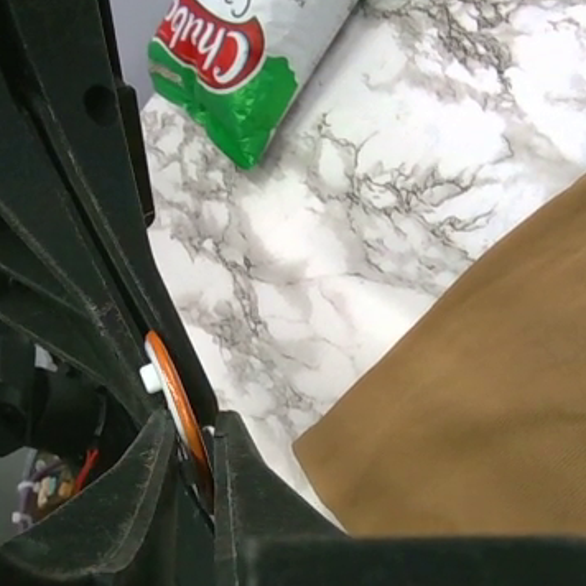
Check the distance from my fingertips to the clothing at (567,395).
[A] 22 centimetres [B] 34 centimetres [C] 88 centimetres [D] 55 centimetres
[A]
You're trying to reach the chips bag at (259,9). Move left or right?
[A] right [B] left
[A]
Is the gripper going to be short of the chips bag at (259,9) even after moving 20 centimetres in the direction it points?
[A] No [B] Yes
[B]
